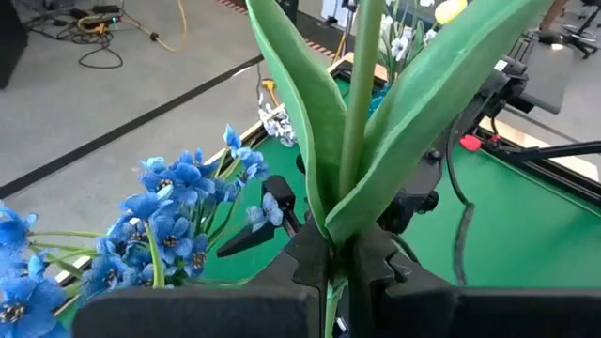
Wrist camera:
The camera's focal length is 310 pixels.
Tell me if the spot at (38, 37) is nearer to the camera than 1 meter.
no
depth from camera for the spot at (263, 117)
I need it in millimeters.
634 millimeters
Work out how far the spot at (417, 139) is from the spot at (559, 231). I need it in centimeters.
75.2 centimeters
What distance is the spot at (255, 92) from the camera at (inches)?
83.9 inches
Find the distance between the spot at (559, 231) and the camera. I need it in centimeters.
62.5 centimeters
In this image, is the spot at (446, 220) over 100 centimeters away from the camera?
no
